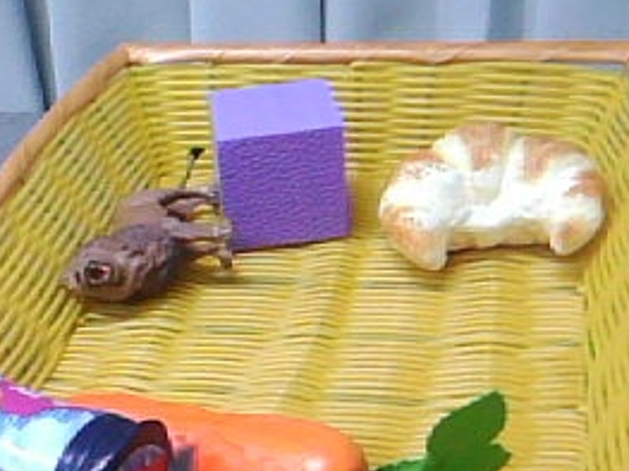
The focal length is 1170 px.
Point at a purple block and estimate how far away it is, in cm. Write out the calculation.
Location: (278, 132)
Endpoints: (273, 83), (292, 242)
Span in the image = sqrt((292 - 273)**2 + (242 - 83)**2) = 160 px
Physical span ~ 8.0 cm
Distance from the camera = focal length * physical span / span in the image = 1170 * 8.0 / 160 = 58.5 cm
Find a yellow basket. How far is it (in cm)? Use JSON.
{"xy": [608, 343], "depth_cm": 44.8}
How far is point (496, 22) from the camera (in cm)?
72.8
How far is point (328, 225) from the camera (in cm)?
56.5
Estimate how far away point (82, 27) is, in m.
0.794
